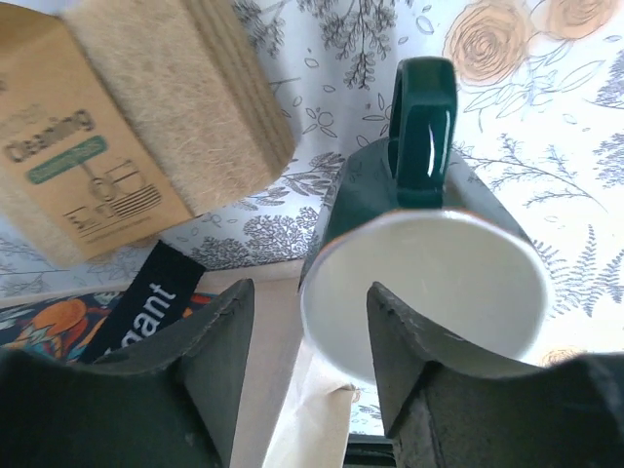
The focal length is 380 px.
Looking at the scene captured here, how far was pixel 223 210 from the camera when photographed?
0.804 feet

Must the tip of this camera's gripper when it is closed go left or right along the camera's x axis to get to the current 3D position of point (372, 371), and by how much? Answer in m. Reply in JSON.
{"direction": "right", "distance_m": 0.025}

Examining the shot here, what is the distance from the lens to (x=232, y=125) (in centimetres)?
16.4

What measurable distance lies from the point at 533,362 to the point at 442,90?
264mm

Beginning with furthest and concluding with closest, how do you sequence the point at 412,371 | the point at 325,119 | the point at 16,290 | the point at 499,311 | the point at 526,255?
the point at 16,290 → the point at 325,119 → the point at 499,311 → the point at 526,255 → the point at 412,371

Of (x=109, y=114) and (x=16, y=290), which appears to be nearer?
(x=109, y=114)

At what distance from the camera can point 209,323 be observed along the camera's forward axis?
9.6cm

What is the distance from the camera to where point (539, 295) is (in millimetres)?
118

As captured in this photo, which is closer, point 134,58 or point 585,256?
point 134,58

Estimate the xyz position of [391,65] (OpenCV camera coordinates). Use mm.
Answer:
(39, -86, 189)

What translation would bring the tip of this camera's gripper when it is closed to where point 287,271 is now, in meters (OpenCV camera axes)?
(-0.016, 0.004, 0.108)

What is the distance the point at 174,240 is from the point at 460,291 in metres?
0.190

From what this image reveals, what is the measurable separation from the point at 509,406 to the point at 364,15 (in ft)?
0.600

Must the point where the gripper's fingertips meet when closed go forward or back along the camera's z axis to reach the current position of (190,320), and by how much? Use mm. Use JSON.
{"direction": "back", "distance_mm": 52}

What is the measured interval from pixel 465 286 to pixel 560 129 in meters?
0.109

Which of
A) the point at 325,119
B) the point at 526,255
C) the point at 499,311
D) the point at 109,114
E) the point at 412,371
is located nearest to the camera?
the point at 412,371

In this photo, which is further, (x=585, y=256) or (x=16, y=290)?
(x=16, y=290)

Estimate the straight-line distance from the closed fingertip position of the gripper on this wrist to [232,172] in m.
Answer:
0.067

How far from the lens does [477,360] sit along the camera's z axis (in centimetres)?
7.0

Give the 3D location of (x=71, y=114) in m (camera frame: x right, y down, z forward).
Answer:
(-0.106, -0.054, 0.165)

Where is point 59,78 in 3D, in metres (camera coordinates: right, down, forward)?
(-0.106, -0.067, 0.158)

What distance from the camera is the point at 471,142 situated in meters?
0.205

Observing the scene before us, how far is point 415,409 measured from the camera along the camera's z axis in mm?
76

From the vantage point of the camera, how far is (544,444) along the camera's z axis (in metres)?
0.040

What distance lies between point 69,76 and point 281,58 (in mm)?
96

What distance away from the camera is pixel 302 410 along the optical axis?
26.7cm

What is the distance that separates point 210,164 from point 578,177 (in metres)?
0.198
